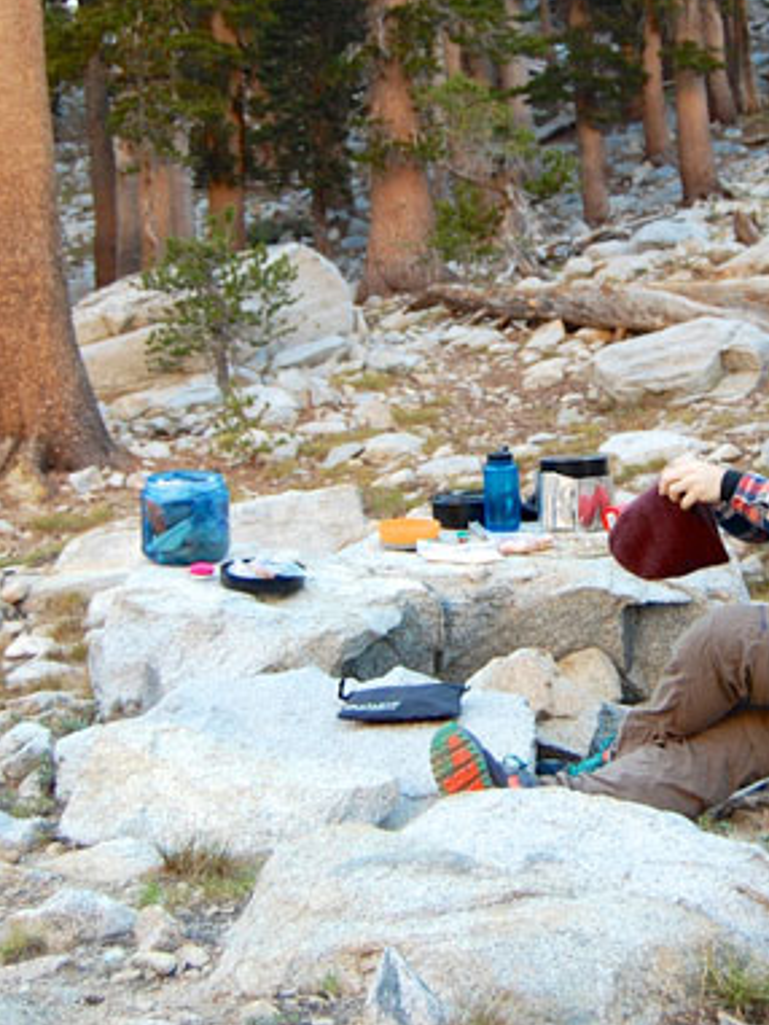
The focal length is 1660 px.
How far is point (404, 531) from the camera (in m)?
6.848
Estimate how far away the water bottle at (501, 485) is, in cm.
677.0
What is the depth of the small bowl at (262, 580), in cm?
617.6
